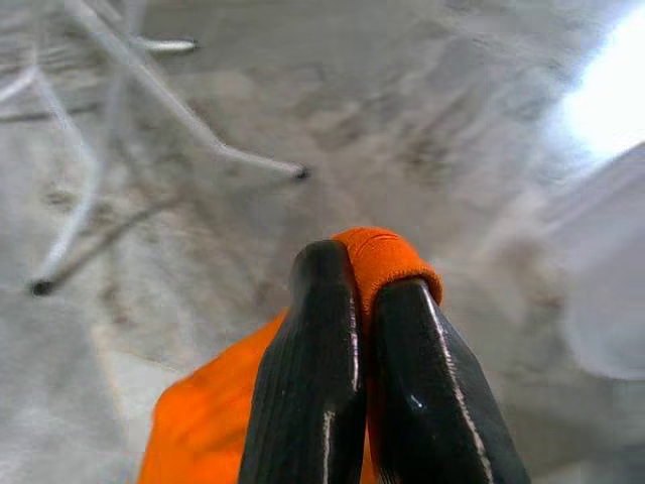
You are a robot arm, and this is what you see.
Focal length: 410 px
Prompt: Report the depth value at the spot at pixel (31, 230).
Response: 81.7 cm

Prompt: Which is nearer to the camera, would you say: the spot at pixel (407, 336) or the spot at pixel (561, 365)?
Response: the spot at pixel (407, 336)

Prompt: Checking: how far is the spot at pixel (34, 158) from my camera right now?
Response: 88.6 cm

